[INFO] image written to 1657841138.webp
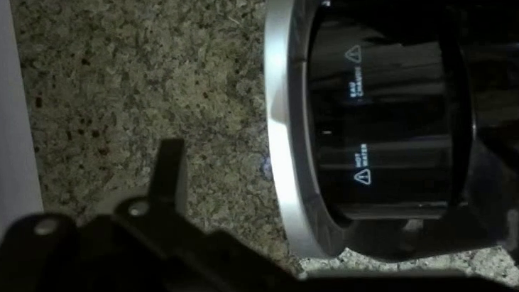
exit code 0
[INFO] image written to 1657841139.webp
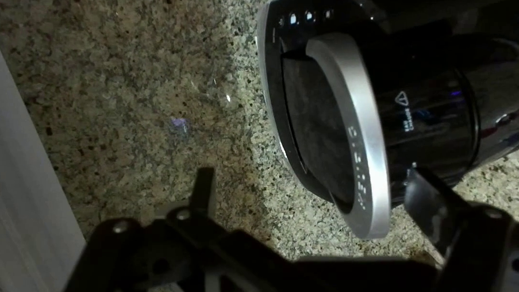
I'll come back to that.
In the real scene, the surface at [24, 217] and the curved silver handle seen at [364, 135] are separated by 16 in, point to point.
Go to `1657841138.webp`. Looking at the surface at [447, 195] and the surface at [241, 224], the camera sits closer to the surface at [447, 195].
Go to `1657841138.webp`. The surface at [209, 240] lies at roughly 4 in from the camera.
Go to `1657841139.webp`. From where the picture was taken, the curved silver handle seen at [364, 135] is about 7 in away.
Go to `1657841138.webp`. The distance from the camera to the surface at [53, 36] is 21 in.
